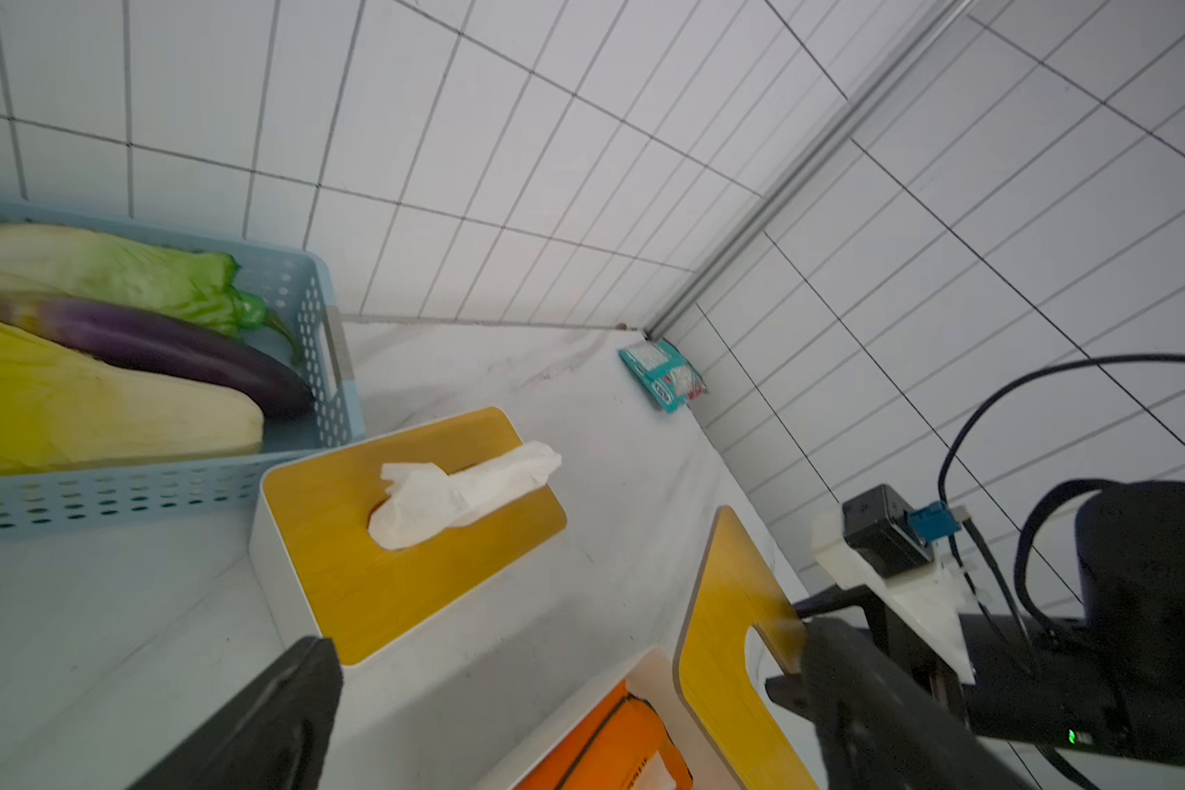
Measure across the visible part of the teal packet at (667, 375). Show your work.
True size ≈ 12.5 cm
Edges: (639, 343), (688, 400)
Size in pixels = √((688 - 639)² + (400 - 343)²) = 75 px
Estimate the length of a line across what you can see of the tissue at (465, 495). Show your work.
True size ≈ 12.4 cm
Edges: (377, 508), (544, 484)
Size in pixels = √((544 - 377)² + (508 - 484)²) = 169 px
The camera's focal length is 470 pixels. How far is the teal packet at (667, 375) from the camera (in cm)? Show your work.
Depth = focal length · true size / size in pixels = 470 · 12.5 / 75 = 78.3 cm
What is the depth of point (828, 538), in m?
0.248
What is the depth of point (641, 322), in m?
0.945
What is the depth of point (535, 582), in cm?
46.8
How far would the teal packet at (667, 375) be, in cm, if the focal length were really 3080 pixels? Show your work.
Depth = focal length · true size / size in pixels = 3080 · 12.5 / 75 = 513.3 cm
